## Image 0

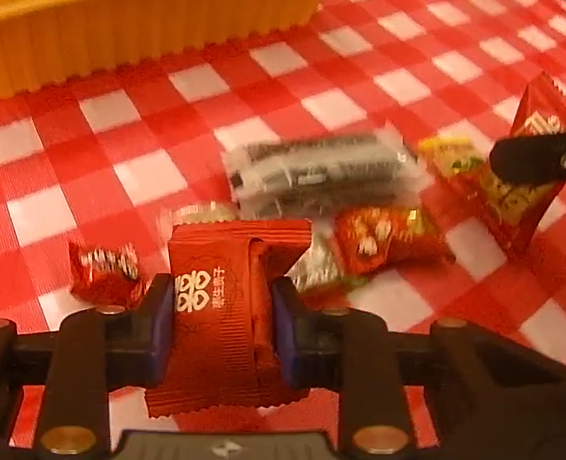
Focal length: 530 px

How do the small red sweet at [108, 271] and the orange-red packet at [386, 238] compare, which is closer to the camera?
The small red sweet

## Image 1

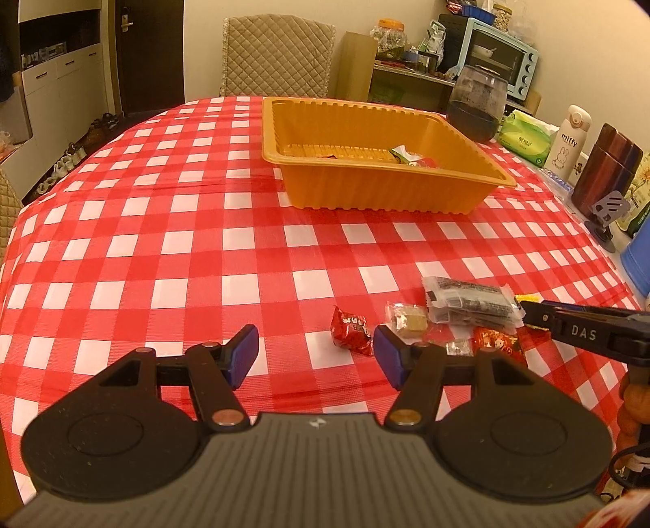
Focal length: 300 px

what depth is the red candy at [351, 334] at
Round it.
7in

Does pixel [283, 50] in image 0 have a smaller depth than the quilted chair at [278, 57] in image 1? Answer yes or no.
Yes

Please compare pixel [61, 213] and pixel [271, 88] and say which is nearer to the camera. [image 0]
Pixel [61, 213]

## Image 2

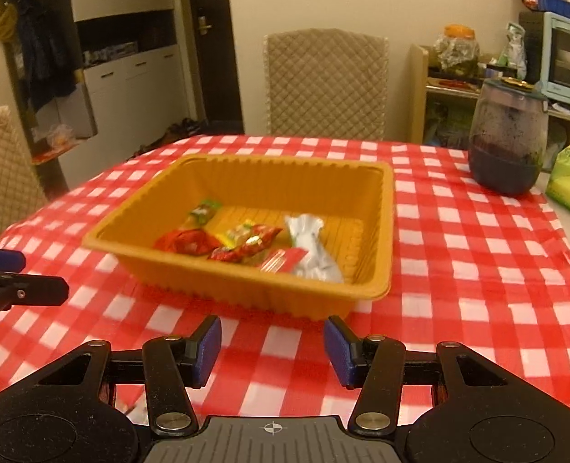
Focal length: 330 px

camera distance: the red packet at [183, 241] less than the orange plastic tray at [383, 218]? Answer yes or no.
No

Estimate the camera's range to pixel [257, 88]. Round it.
55in

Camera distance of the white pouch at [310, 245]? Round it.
12in

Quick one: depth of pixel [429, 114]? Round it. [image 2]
47in

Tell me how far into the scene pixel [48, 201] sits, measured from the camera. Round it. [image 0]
9in

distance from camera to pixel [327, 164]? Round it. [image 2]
15in

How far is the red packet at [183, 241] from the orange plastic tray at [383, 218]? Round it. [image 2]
8in

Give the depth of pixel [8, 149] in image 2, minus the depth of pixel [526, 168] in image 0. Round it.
22in

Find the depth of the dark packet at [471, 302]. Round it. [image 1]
8in

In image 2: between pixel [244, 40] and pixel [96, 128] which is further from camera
Pixel [96, 128]

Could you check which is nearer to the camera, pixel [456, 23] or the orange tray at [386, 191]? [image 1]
The orange tray at [386, 191]

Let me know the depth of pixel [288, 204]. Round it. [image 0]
9in

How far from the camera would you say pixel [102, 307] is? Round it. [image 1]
7in

